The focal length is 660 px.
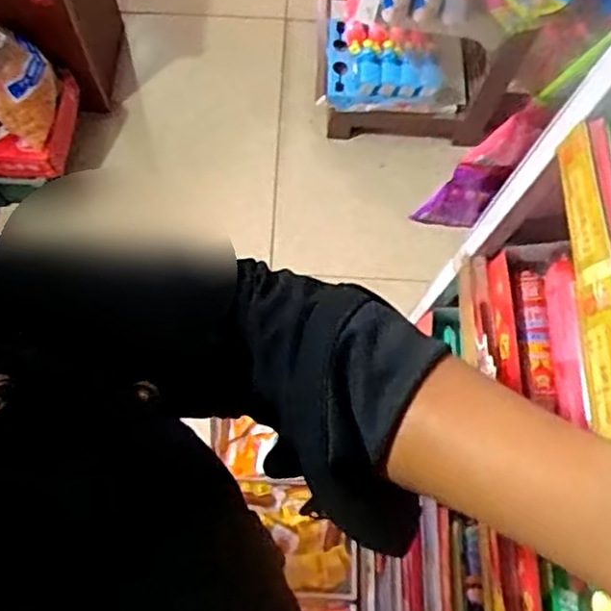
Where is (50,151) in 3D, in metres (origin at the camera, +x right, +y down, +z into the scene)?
(-0.625, -0.377, 1.552)

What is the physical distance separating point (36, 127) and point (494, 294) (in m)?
1.279

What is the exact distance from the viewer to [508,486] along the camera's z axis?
300mm

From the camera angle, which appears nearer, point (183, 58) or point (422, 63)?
point (422, 63)

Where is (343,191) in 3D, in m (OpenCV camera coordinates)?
(0.108, -0.333, 1.906)

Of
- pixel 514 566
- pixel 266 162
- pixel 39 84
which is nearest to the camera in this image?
pixel 514 566

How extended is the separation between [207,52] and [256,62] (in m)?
0.159

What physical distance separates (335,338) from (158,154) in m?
1.782

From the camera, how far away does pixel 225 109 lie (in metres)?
1.949

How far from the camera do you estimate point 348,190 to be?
1.897 meters

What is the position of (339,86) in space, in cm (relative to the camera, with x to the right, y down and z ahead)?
(8.5, -55.6, 163.2)

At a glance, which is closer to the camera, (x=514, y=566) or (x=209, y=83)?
(x=514, y=566)

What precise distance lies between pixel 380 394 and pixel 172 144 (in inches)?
70.21

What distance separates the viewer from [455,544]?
0.719m

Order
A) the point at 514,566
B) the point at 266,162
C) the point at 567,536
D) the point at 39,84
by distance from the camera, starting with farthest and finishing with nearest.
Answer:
the point at 266,162 → the point at 39,84 → the point at 514,566 → the point at 567,536

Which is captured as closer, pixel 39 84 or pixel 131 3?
pixel 39 84

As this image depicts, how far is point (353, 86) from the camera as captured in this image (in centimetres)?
160.2

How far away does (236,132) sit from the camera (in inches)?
76.91

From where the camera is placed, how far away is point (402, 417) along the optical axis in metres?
0.322

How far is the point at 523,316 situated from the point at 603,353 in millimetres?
198

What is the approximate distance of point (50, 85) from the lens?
1486mm

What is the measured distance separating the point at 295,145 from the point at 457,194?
1394 mm

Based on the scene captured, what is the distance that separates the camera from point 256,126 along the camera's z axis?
1.940 m
